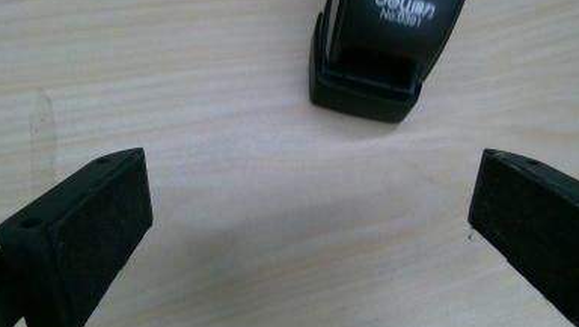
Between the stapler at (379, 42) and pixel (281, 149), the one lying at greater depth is pixel (281, 149).
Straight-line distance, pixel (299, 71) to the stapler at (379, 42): 45 mm.
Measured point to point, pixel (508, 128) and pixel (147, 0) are 186 mm apart.
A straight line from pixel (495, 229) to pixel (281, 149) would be 84 mm long.
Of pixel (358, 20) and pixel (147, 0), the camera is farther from pixel (147, 0).
